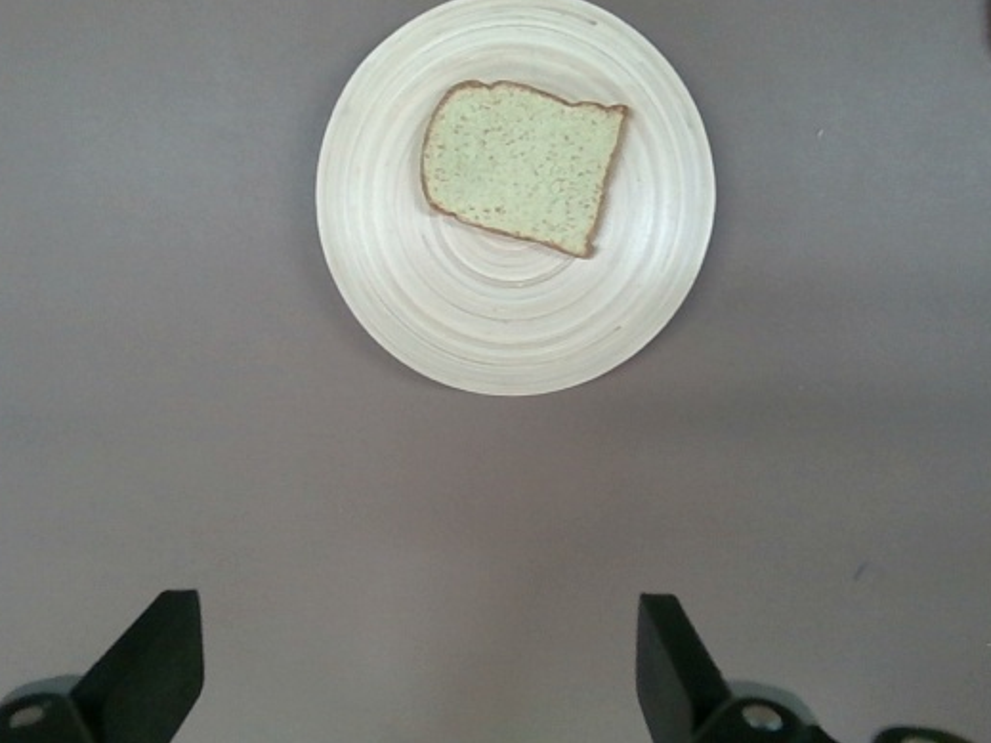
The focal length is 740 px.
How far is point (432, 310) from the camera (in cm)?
60.1
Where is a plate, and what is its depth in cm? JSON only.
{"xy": [424, 274], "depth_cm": 60.2}
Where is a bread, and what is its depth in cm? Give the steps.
Pixel: (522, 169)
Endpoints: (427, 135), (606, 183)
Apparent size = √((606 − 427)² + (183 − 135)²) = 185 px
True size ≈ 14.1 cm
Distance from the camera = focal length × true size / apparent size = 740 × 14.1 / 185 = 56.4 cm
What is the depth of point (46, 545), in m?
0.670
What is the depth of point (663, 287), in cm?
57.4
